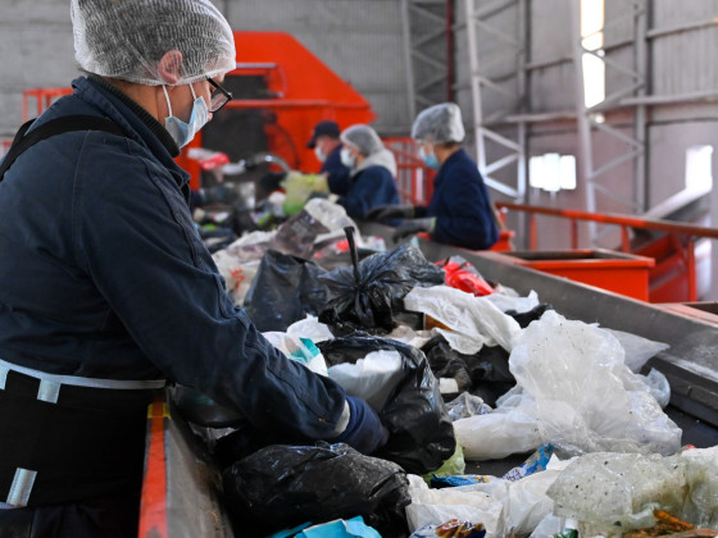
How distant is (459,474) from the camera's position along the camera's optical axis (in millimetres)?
2146

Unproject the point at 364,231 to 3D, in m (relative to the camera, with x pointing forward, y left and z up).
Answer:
(6.87, -0.04, 0.27)

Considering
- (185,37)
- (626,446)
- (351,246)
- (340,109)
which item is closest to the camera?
(185,37)

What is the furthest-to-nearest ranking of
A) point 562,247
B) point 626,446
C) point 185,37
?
point 562,247, point 626,446, point 185,37

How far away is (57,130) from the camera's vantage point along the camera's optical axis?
1.63 m

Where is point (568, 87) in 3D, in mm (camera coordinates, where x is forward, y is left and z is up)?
(12280, -2698, 2335)

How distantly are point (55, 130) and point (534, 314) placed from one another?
186cm

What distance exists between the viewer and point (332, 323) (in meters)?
2.93

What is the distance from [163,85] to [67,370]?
0.57 metres

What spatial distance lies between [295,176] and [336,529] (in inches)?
255

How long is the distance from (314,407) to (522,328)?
1420 mm

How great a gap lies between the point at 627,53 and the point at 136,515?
9835mm

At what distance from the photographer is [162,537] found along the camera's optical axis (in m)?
1.22

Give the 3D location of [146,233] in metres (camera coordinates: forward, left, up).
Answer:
(1.53, 0.34, 0.06)

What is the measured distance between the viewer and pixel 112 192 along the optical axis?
1.54m

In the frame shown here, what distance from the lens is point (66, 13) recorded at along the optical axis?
52.4 ft

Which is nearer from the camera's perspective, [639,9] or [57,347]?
[57,347]

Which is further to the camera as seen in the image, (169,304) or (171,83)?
(171,83)

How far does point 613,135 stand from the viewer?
10591 mm

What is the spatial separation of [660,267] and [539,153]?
13.8 ft

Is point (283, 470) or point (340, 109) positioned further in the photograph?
point (340, 109)

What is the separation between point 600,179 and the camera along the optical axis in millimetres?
11317

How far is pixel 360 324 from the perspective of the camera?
9.70 ft
